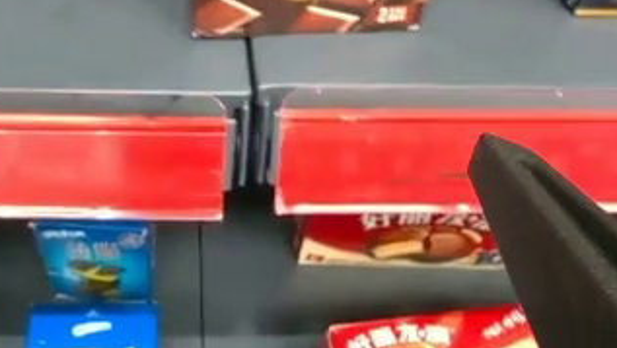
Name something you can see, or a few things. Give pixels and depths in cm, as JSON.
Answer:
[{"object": "red strip", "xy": [53, 162], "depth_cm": 22.8}]

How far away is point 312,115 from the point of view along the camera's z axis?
0.789 feet

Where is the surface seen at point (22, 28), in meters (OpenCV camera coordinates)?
(-0.117, -0.060, 0.242)

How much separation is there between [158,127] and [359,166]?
0.261 ft

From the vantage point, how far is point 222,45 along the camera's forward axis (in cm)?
25.3

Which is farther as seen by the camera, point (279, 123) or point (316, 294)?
point (316, 294)

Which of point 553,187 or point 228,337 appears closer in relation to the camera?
point 553,187

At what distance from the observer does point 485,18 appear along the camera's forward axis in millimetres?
288

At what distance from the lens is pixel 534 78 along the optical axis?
0.268 m

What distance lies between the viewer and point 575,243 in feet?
0.326

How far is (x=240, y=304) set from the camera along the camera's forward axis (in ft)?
2.137

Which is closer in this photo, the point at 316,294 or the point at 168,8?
the point at 168,8

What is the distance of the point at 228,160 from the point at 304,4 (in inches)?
2.72

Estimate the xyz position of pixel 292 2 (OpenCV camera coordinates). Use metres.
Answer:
(-0.007, -0.067, 0.251)

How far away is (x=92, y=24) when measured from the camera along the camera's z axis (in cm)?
25.0

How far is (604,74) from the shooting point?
27.6 centimetres

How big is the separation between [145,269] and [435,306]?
0.305 metres

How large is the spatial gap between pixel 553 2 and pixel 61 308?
38.9cm
